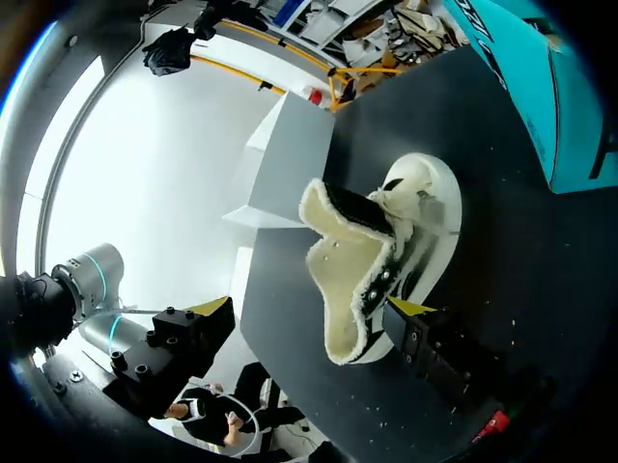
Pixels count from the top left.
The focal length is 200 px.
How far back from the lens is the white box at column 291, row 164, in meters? Approx. 0.396 m
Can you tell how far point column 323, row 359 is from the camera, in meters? Approx. 0.285 m
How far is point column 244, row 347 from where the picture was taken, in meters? Approx. 1.377 m
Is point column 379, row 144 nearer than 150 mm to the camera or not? No
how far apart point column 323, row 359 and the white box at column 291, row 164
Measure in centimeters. Approx. 36.6 cm
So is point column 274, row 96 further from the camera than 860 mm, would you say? Yes
